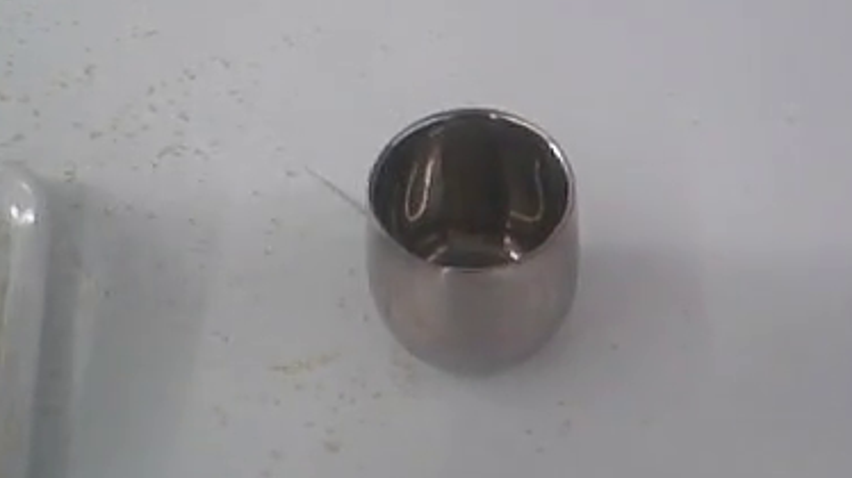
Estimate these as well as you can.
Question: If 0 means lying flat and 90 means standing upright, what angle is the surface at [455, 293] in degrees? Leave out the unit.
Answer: 90

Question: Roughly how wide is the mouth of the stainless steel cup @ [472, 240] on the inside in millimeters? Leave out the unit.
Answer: 61

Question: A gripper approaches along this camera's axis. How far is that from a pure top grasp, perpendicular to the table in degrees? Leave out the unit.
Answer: 36

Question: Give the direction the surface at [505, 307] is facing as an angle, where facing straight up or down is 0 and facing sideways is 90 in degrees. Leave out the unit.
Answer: 89

